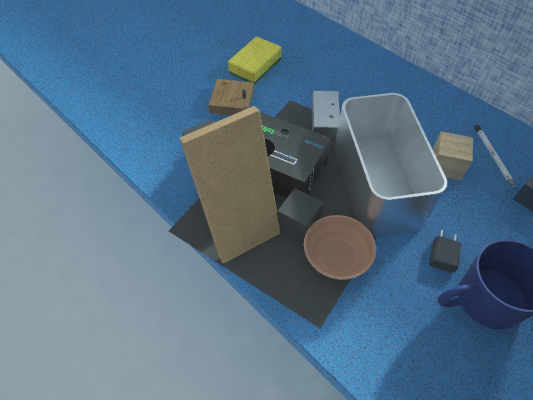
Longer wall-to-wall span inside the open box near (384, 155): 18 centimeters
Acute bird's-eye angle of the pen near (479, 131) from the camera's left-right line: 80 degrees
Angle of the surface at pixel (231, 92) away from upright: 90 degrees
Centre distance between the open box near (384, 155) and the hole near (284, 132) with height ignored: 16 centimeters
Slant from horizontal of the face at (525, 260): 87 degrees
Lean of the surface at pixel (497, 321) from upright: 4 degrees
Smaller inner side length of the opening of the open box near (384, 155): 9 centimeters
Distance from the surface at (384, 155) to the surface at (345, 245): 18 centimeters
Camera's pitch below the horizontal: 56 degrees
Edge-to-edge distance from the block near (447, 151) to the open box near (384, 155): 3 centimeters
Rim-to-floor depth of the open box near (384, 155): 9 centimeters
